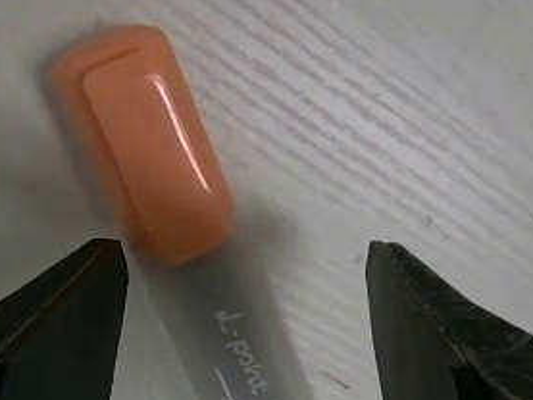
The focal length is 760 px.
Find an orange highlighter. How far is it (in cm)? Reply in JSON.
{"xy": [124, 89], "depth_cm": 13.8}
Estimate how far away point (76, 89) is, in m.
0.139
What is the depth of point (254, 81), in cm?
16.0
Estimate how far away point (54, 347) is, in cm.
10.5
